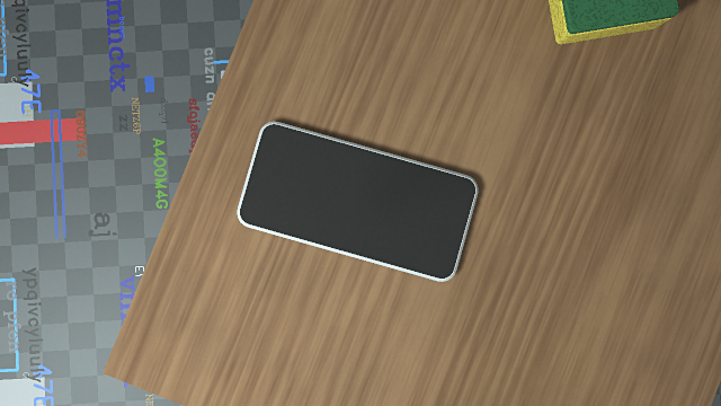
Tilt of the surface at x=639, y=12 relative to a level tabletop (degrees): 1
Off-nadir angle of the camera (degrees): 2
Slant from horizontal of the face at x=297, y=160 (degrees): 0
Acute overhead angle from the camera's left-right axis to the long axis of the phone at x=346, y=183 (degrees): 16
